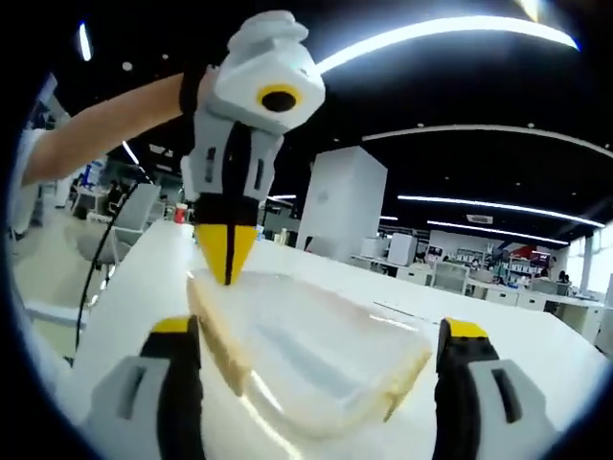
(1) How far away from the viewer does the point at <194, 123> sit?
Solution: Measured from the camera, the point at <194, 123> is 10 cm away.
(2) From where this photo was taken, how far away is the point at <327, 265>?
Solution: The scene depth at the point at <327, 265> is 102 cm.
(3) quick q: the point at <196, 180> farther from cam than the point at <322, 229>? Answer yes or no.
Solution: No.
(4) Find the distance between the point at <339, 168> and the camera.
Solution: The point at <339, 168> appears at a camera distance of 333 cm.
